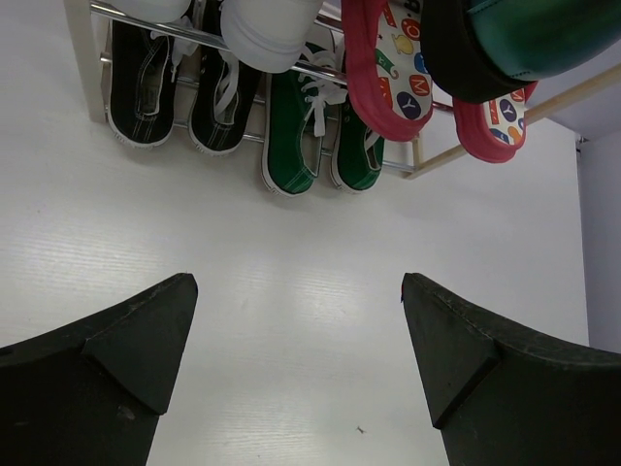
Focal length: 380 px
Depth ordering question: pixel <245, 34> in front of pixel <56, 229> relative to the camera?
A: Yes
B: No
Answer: A
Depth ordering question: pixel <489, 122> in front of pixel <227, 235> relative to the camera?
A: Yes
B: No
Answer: A
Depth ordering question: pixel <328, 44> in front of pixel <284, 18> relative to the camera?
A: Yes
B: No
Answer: B
